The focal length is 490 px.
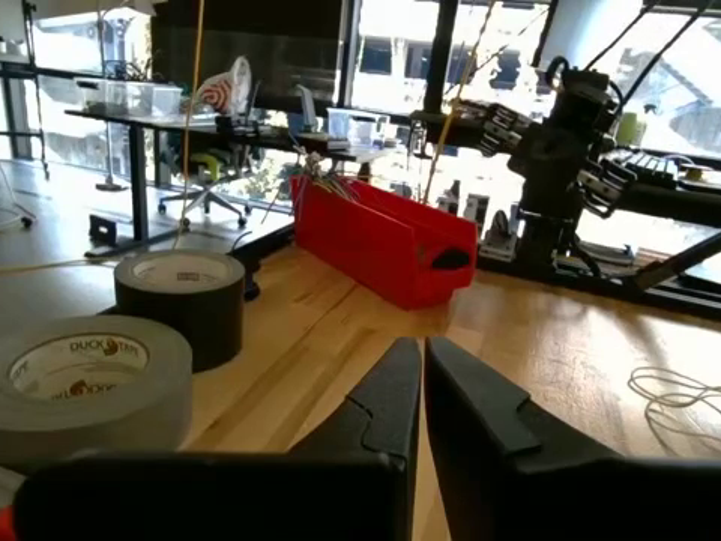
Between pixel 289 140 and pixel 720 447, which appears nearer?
pixel 720 447

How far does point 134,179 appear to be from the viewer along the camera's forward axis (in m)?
3.204

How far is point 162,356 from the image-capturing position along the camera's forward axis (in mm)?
345

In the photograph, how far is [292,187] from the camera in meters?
0.751

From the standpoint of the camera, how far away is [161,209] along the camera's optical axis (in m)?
3.570

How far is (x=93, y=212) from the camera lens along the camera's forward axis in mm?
3579

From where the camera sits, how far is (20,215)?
3403 mm

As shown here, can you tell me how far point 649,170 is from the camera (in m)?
0.972

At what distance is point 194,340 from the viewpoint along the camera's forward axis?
0.408 metres

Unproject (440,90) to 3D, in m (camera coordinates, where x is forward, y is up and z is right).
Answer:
(1.141, 0.422, 0.189)

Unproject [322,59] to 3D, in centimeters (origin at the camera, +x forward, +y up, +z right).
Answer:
(325.2, 141.1, -25.7)

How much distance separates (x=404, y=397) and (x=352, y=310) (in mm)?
509

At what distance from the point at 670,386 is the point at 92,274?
2923 mm

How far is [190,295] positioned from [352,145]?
2116 millimetres

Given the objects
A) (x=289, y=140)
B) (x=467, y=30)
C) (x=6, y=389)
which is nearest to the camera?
(x=6, y=389)

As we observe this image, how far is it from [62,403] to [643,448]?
43.1 centimetres

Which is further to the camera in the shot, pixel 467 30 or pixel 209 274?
pixel 467 30

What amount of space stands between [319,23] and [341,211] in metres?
2.979

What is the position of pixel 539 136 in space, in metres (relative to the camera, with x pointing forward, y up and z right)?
(0.557, 0.155, 0.207)

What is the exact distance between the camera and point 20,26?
11.977 ft

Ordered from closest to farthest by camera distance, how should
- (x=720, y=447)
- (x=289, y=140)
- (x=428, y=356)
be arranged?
(x=428, y=356) → (x=720, y=447) → (x=289, y=140)

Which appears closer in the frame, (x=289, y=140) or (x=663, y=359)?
(x=663, y=359)

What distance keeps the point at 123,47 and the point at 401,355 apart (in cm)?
414.3
